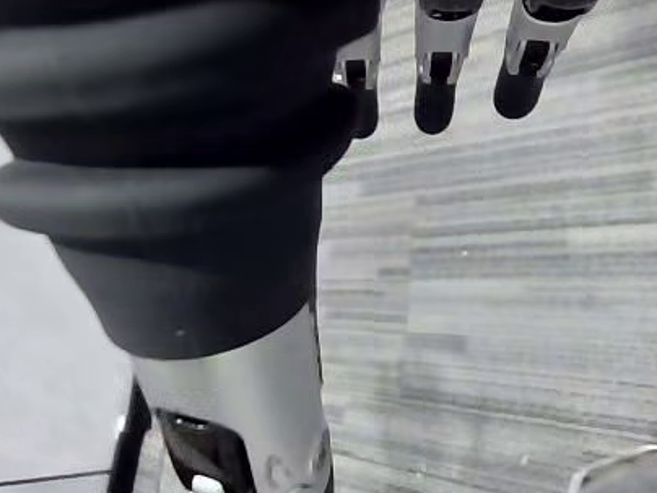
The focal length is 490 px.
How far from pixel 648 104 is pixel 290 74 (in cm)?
64.9

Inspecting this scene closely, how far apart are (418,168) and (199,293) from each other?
71.1 cm

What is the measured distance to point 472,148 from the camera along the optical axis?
687mm

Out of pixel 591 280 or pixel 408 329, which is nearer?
pixel 591 280

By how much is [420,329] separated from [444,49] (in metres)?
0.585

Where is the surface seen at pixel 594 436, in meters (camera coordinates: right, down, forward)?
(0.295, 0.210, 0.534)

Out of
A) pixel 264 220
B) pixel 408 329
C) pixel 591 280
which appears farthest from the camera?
pixel 408 329

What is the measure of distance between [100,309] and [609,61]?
0.694 m

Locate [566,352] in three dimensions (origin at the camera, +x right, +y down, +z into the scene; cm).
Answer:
(28.1, 12.4, 56.5)

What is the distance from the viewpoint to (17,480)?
772mm

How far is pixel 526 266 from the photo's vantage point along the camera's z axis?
0.611 m

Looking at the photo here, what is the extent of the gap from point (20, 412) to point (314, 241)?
0.886 metres

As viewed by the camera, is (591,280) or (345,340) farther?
(345,340)

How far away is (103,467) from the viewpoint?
874 millimetres

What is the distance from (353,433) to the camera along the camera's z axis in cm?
73.2

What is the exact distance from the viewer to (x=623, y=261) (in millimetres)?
542

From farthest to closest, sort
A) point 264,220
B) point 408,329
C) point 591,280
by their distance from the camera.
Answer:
point 408,329, point 591,280, point 264,220

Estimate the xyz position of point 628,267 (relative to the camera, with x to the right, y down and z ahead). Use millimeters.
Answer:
(342, 24, 539)

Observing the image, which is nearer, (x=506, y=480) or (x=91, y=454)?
(x=506, y=480)

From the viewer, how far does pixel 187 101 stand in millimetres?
47

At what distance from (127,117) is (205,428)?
0.041 meters

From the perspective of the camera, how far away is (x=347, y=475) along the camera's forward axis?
72.6 cm

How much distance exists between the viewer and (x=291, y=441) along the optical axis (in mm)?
70
